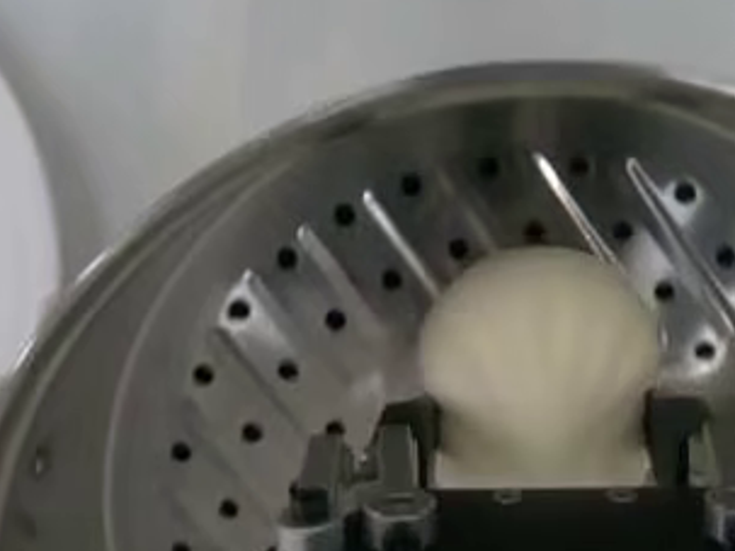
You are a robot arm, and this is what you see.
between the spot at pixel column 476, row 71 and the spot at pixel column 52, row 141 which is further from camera the spot at pixel column 52, row 141
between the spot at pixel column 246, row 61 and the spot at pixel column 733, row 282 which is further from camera the spot at pixel column 246, row 61
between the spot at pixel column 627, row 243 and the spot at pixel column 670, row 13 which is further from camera the spot at pixel column 670, row 13
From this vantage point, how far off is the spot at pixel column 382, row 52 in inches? 15.1 inches
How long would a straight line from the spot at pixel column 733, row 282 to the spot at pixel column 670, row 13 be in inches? 7.1 inches
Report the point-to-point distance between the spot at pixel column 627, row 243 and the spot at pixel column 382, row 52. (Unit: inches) 7.3 inches
